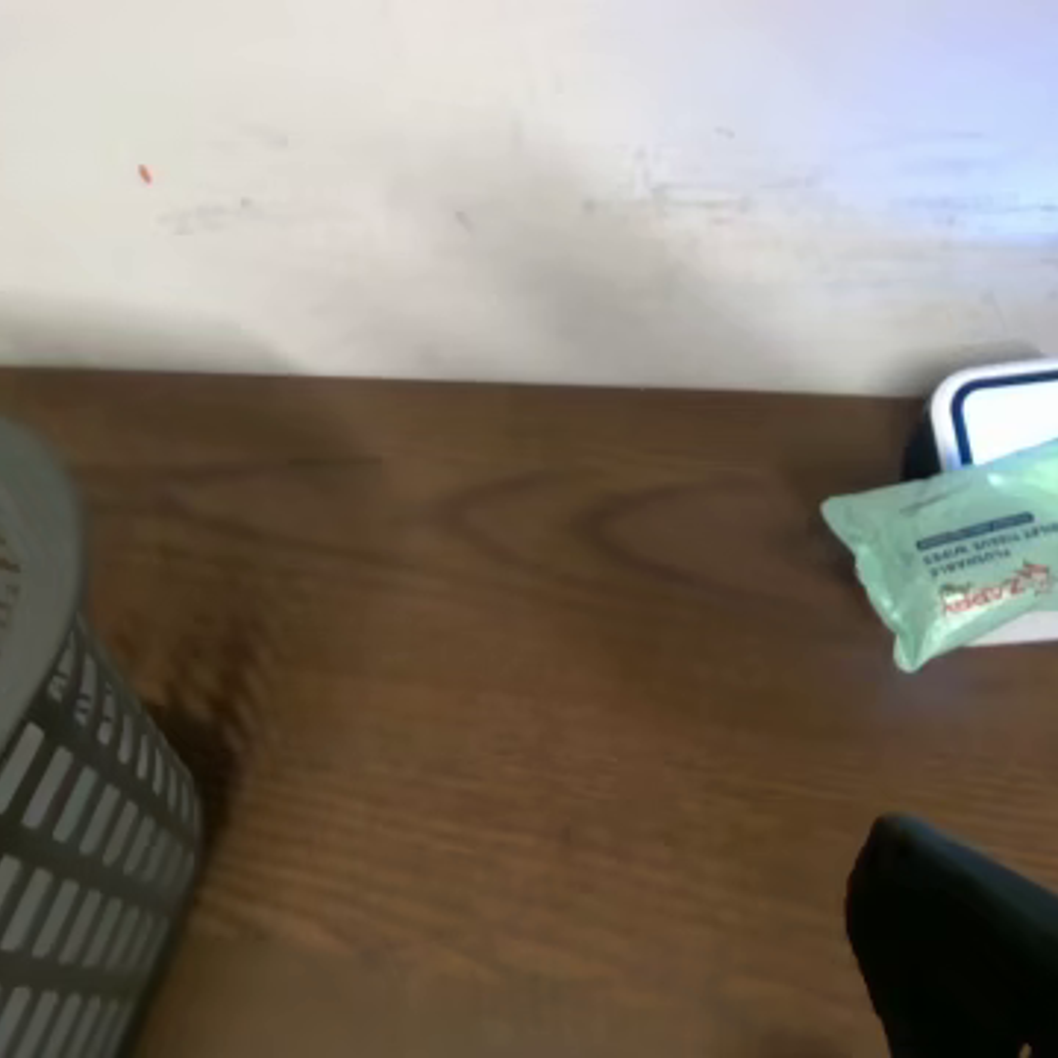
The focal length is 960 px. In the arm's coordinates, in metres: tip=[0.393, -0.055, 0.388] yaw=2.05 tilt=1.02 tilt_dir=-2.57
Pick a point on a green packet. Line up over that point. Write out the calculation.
Green packet: pixel (953, 539)
Where the gripper would land: below the image
Offset right in the image ≈ 0.202 m
Offset up in the image ≈ 0.189 m
Image right, in the arm's axes = (cos(yaw), sin(yaw)) = (cos(2.05), sin(2.05)) = (-0.461, 0.887)
Image up, in the arm's axes = (-sin(yaw), cos(yaw)) = (-0.887, -0.461)
Move = offset right × image right + offset up × image up = 0.202 × (-0.461, 0.887) + 0.189 × (-0.887, -0.461) = (-0.261, 0.092) m
Target = tip + move = (0.393, -0.055) + (-0.261, 0.092) = (0.132, 0.037) m
Length of the move = √((-0.261)² + 0.092²) = 0.277 m
Already lined up (within 0.02 m)? 0.277 ≥ 0.02, so no
